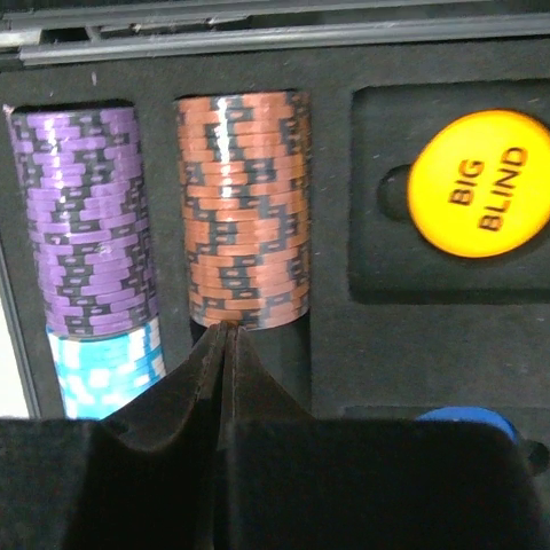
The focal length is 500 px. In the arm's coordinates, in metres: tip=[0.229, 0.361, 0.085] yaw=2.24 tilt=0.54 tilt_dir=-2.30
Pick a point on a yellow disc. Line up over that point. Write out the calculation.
Yellow disc: at (488, 169)
Where the gripper would land: (235, 309)
Error right in the picture ≈ 0.081 m
Error up in the picture ≈ 0.046 m
Picture right, in the arm's axes = (cos(yaw), sin(yaw)) = (cos(2.24), sin(2.24)) = (-0.620, 0.784)
Picture up, in the arm's axes = (-sin(yaw), cos(yaw)) = (-0.784, -0.620)
Move = error right · picture right + error up · picture up = 0.081 · (-0.620, 0.784) + 0.046 · (-0.784, -0.620) = (-0.086, 0.035) m
Goal = tip + move = (0.229, 0.361) + (-0.086, 0.035) = (0.143, 0.396) m
Length of the move = √((-0.086)² + 0.035²) = 0.093 m
Already lined up (within 0.02 m)? 0.093 ≥ 0.02, so no
